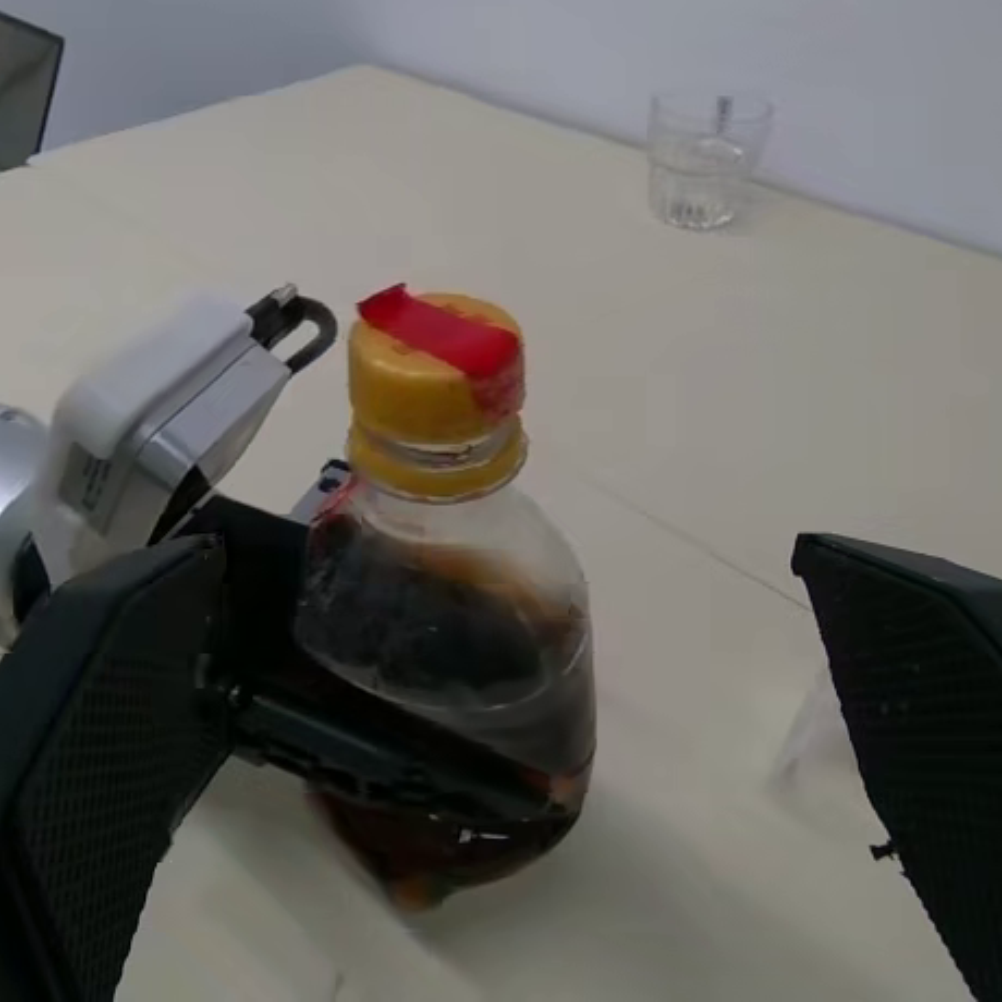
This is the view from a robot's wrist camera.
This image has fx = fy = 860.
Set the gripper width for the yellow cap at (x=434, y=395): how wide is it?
28 mm.
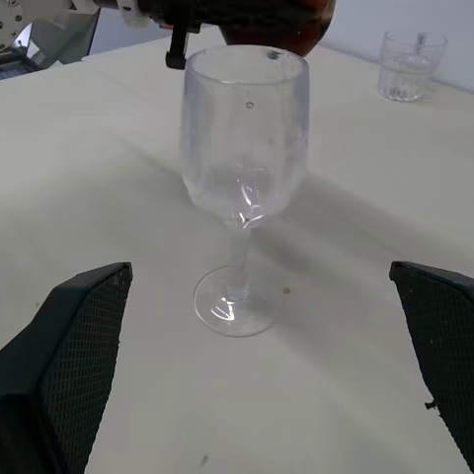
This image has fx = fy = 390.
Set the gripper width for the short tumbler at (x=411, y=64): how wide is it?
74 mm.
